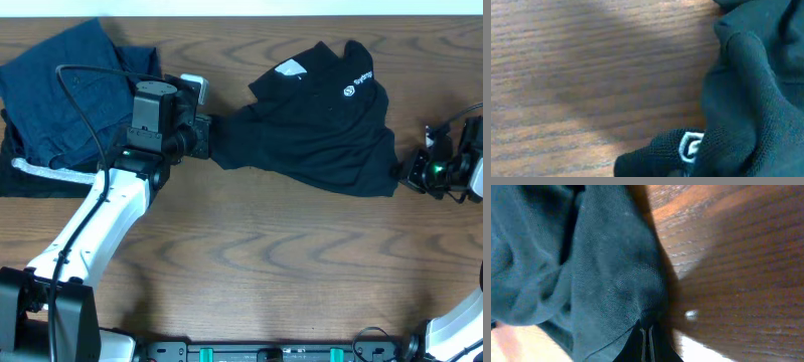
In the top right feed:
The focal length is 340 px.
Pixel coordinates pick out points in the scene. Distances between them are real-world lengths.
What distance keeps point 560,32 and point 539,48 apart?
18 millimetres

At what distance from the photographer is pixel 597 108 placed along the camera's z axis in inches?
9.60

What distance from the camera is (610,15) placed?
0.265 metres

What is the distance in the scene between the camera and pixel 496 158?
9.02 inches

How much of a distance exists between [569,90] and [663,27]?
0.085 m

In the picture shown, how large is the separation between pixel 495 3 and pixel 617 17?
8.7 cm

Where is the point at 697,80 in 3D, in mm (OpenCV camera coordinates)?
(38, -7, 257)

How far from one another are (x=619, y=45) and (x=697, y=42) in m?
0.061

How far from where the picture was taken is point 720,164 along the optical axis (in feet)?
0.331

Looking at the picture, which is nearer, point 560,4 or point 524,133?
point 524,133

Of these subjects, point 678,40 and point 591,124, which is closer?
point 591,124

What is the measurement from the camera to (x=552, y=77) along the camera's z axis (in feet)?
0.811

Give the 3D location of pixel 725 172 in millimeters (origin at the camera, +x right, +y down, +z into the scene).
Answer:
(24, 25, 103)

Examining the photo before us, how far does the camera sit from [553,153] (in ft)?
0.764

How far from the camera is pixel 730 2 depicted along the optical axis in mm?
276

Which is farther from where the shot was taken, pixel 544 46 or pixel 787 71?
pixel 544 46

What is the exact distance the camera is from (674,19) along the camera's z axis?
0.886ft

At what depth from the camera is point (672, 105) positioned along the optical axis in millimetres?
250

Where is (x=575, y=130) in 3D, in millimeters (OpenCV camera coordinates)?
(-47, 27, 238)

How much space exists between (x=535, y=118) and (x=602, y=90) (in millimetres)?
47

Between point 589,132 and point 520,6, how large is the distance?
10.6 centimetres
